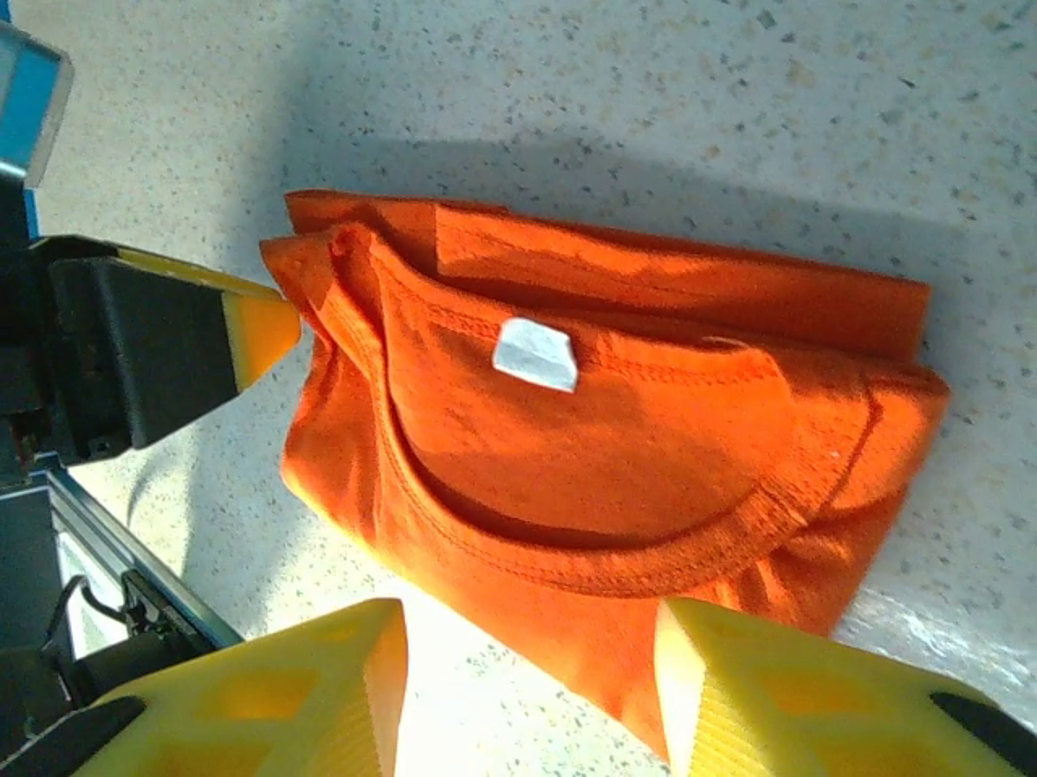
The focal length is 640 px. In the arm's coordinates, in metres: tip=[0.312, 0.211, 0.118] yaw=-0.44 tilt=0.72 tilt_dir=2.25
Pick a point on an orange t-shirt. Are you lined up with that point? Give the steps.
Orange t-shirt: pixel (729, 457)
Going straight down, the gripper lands at: (736, 489)
Offset right in the image ≈ -0.002 m
Offset up in the image ≈ 0.008 m
Image right, in the arm's axes = (cos(yaw), sin(yaw)) = (cos(-0.44), sin(-0.44)) = (0.905, -0.426)
Image up, in the arm's axes = (-sin(yaw), cos(yaw)) = (0.426, 0.905)
Move = offset right × image right + offset up × image up = -0.002 × (0.905, -0.426) + 0.008 × (0.426, 0.905) = (0.002, 0.008) m
New position = tip + move = (0.312, 0.211) + (0.002, 0.008) = (0.314, 0.219) m
Length of the move = √(0.002² + 0.008²) = 0.008 m
Lined up (within 0.02 m)? 0.008 < 0.02, so yes
